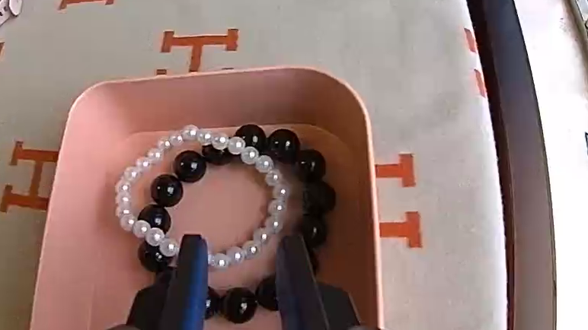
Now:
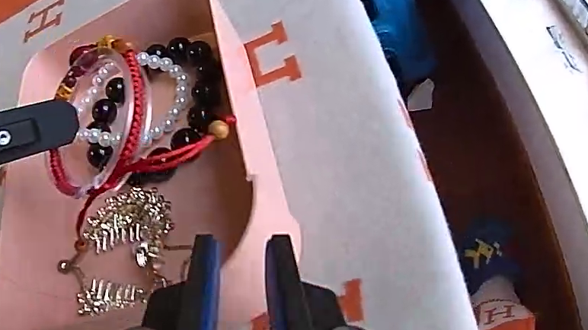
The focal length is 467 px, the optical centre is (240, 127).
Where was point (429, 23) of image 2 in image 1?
hidden
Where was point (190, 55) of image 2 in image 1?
[298, 164]
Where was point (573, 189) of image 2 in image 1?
[555, 305]
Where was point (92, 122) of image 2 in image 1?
[150, 207]
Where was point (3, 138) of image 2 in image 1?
moved
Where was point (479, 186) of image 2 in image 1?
hidden
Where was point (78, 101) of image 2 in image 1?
[134, 165]
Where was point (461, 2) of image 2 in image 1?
[506, 61]
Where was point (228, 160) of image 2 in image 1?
hidden
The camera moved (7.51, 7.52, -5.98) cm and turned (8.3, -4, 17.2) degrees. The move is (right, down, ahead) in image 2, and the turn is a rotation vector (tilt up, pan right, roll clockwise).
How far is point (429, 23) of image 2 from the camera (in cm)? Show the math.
Same point in image 1: hidden, so can't triangulate
Depth ~ 100.6 cm
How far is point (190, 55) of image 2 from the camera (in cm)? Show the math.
Same point in image 1: (298, 164)
Lens distortion: small
Without the rotation = (298, 164) rotated by (-8.3, 4, -17.2) degrees = (351, 209)
Shift in x = 351 - 190 = 161 px
Pixels from centre = 351 - 240 = 111 px
Depth = (focal length * move right - pixels from centre * move ahead) / shift = (467 * 7.51 - 111 * (-5.98)) / 161 = (3507.17 - (-663.78)) / 161 = 4170.95 / 161 = 25.9 cm
